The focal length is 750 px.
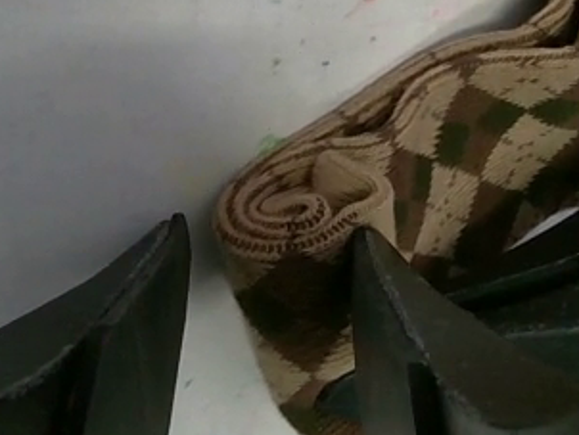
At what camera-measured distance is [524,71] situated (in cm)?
17.9

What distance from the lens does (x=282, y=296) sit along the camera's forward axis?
0.153 m

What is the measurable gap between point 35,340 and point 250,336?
0.090 m

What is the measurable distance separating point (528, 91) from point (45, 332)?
13.6 cm

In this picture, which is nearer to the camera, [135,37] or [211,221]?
[135,37]

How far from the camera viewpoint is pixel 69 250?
14.1cm

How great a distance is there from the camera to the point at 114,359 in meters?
0.091

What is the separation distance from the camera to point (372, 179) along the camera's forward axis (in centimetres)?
15.7

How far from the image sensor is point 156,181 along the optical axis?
0.146 meters

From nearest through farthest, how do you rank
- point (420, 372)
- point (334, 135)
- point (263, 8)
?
point (420, 372), point (263, 8), point (334, 135)

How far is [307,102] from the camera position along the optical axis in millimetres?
160

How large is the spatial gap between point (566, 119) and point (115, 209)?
121 mm

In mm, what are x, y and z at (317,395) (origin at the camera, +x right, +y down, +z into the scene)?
(6, 40, 175)

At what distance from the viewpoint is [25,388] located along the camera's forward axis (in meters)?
0.070

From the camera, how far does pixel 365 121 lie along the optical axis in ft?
0.549

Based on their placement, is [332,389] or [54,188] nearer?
[54,188]

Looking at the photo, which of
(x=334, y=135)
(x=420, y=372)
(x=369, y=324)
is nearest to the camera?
(x=420, y=372)

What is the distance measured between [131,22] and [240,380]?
9.8 centimetres

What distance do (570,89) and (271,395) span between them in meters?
0.111

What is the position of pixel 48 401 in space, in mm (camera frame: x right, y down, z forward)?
(-22, 17, 70)

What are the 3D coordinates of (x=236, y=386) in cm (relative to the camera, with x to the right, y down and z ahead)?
(-1.3, 4.1, 19.0)

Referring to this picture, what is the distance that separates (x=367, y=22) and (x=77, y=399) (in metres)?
0.109

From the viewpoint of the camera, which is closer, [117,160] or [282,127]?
[117,160]
